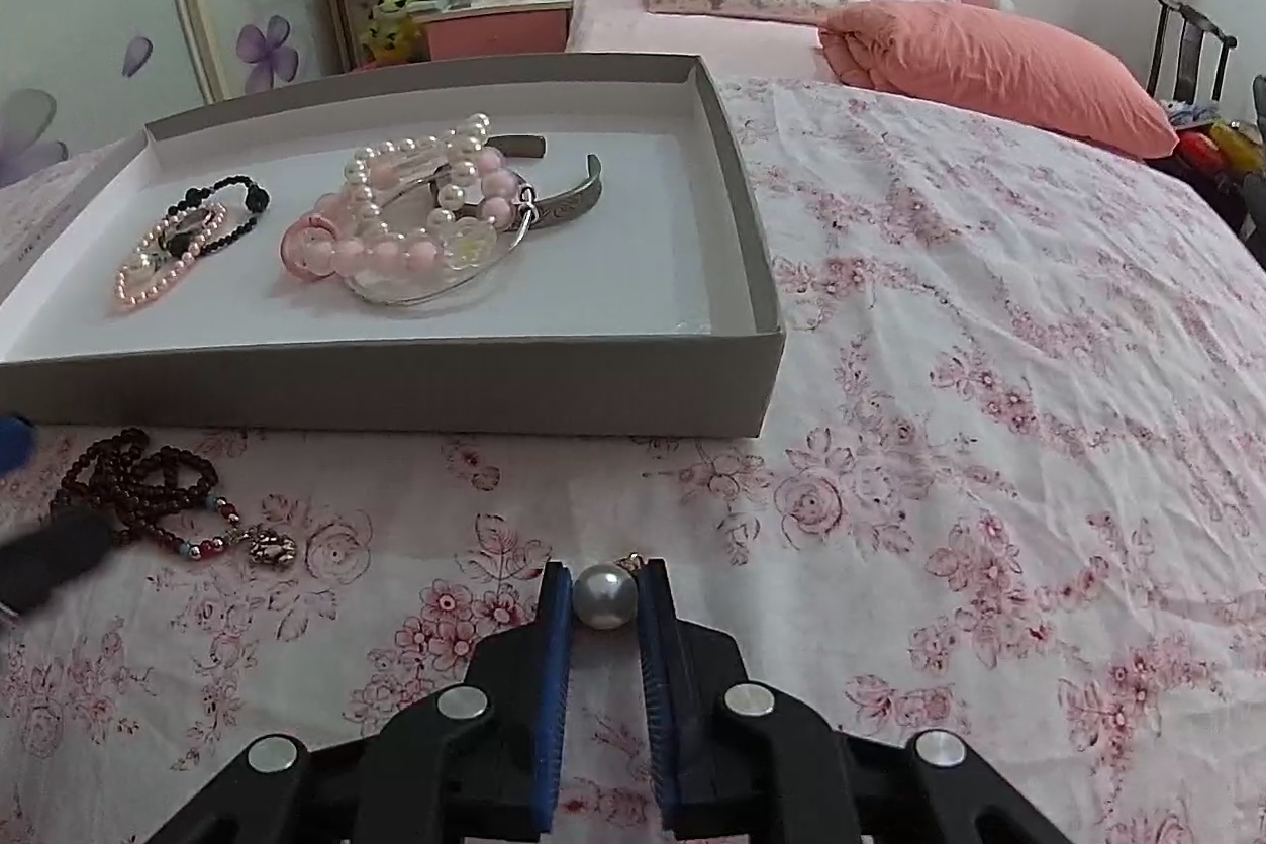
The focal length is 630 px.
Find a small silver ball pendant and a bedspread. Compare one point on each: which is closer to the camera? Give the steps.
Small silver ball pendant: at (603, 592), depth ≈ 11.8 cm
Bedspread: at (1058, 496), depth ≈ 13.9 cm
Depths: 11.8 < 13.9
Closer to the camera: small silver ball pendant
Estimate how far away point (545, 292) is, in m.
0.190
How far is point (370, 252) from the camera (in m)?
0.188
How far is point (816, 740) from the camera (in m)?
0.068
